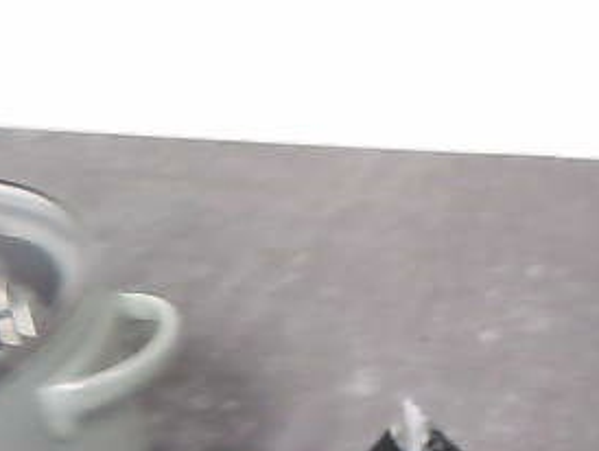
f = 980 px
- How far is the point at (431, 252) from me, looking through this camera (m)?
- ~0.677 m
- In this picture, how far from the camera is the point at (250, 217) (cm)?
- ~75.2 cm
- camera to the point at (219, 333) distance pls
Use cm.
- ~61.7 cm
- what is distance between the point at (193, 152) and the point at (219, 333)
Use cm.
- ~29.4 cm
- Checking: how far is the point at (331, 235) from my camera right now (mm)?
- ~715 mm
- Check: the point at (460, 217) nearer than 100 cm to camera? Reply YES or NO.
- YES
